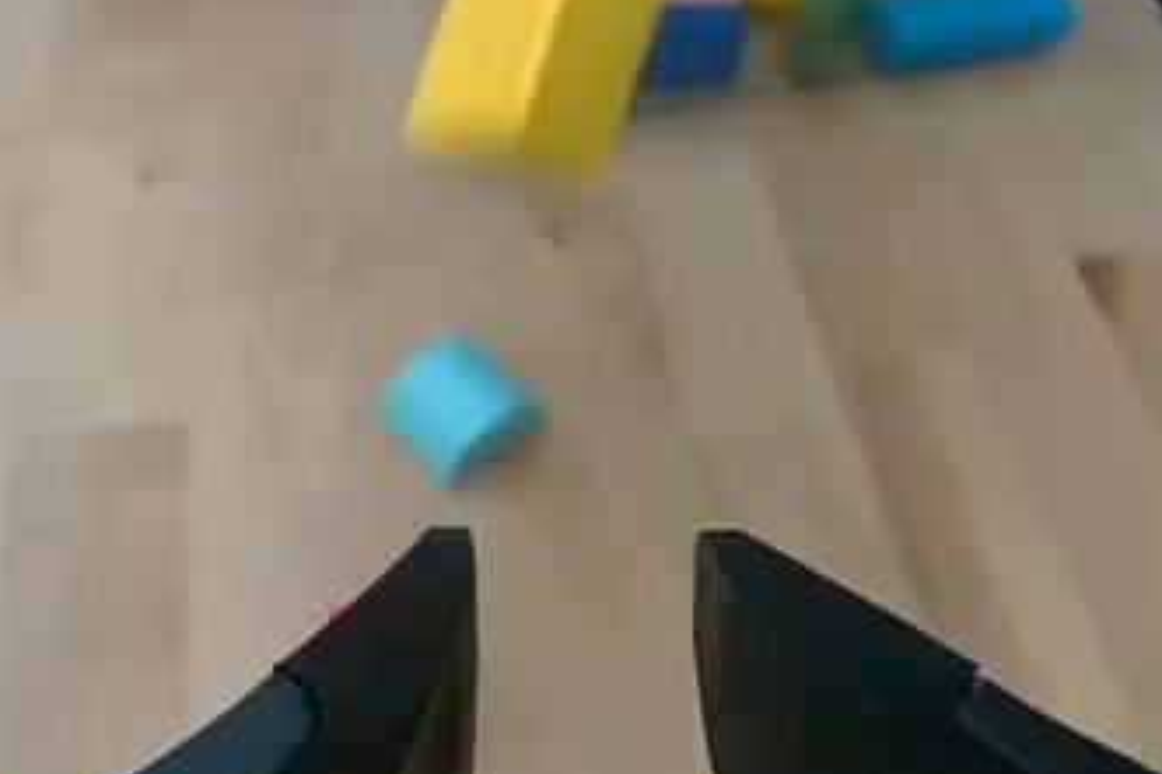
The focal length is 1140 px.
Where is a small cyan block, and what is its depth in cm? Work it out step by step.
Location: (460, 408)
Edges: (412, 356), (504, 456)
Apparent size = sqrt((504 - 412)^2 + (456 - 356)^2) = 136 px
Actual size ≈ 3.7 cm
Distance from the camera = focal length * actual size / apparent size = 1140 * 3.7 / 136 = 31.0 cm
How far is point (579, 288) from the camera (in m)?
0.348
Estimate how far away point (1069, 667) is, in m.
0.290
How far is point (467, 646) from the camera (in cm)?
9.1
